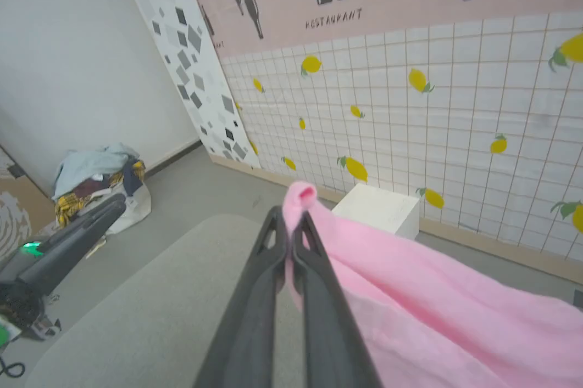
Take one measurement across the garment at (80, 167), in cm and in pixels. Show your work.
True size ≈ 37.9 cm
Edge pixels: (55, 179), (127, 146)
Size in pixels = √((127 − 55)² + (179 − 146)²) = 79 px
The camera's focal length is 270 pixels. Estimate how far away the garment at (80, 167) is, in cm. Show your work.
Depth = focal length × true size ÷ size in pixels = 270 × 37.9 ÷ 79 = 129.5 cm
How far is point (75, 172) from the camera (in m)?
1.30
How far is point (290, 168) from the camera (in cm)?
118.9
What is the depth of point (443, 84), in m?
0.59
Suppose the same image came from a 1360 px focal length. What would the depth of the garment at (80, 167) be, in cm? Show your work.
Depth = focal length × true size ÷ size in pixels = 1360 × 37.9 ÷ 79 = 652.5 cm
